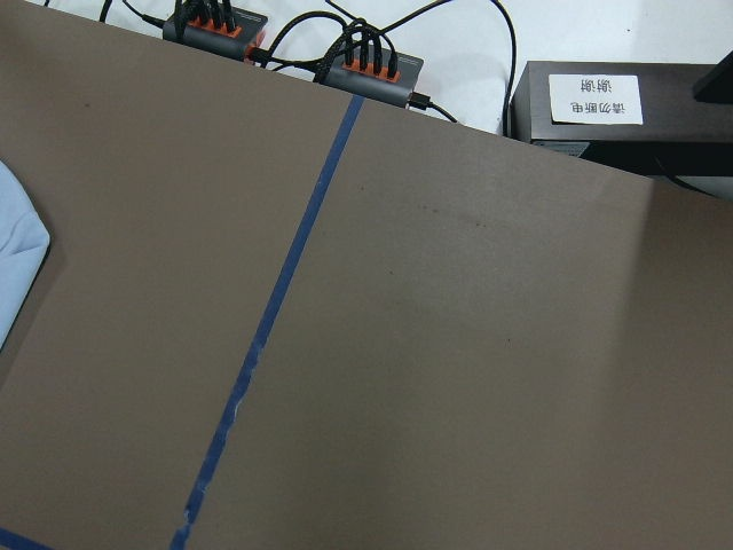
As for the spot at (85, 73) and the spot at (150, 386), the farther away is the spot at (85, 73).
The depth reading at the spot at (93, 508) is 0.368 m.
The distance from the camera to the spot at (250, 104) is 0.444 m.
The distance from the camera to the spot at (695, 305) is 0.394 m.
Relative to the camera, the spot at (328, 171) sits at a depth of 0.428 m.
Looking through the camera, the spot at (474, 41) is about 0.567 m away.
